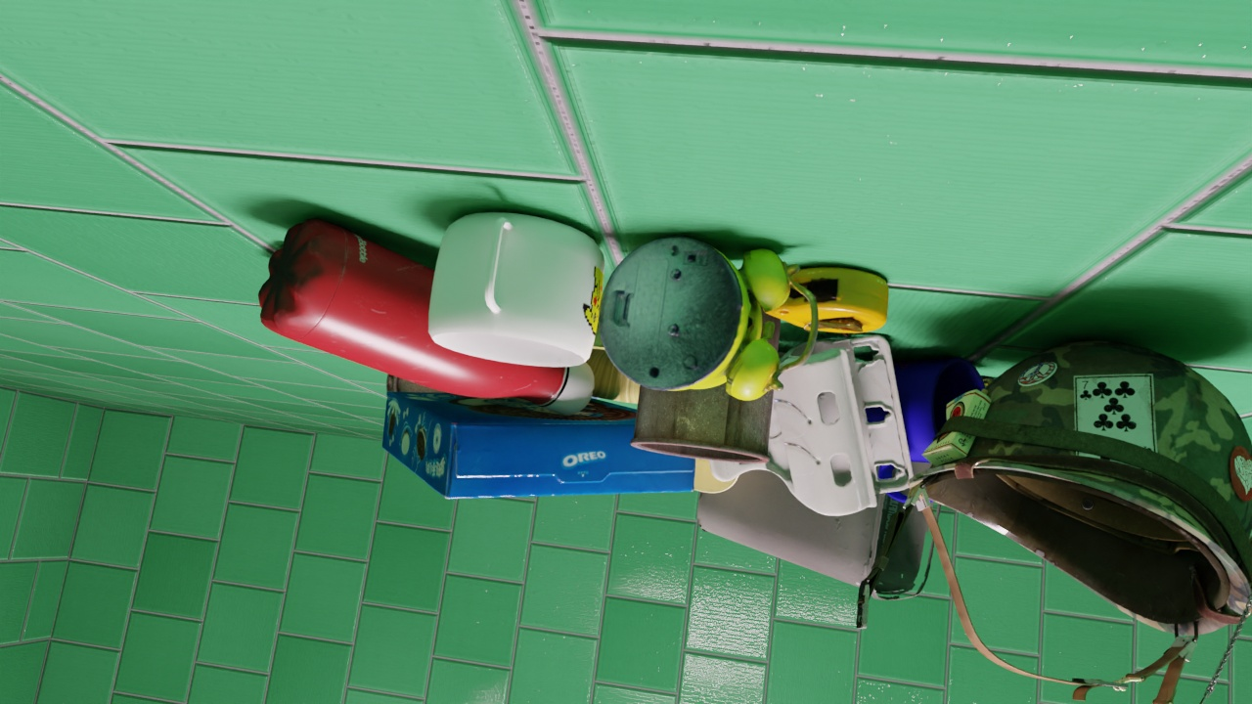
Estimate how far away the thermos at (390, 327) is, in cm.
59.7
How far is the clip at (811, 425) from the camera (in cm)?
66.1
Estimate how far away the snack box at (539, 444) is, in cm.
74.5
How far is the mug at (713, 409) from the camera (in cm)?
60.4
